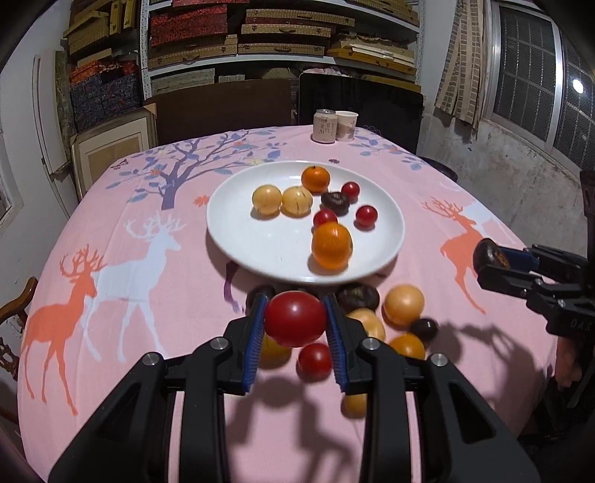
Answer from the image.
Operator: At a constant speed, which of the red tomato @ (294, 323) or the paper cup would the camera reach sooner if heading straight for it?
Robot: The red tomato.
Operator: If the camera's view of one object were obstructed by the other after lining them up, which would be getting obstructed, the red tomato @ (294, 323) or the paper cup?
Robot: The paper cup.
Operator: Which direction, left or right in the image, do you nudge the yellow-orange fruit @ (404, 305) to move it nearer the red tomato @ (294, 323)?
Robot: Left.
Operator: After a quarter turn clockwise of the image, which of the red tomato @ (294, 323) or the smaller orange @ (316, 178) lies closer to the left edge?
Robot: The red tomato.
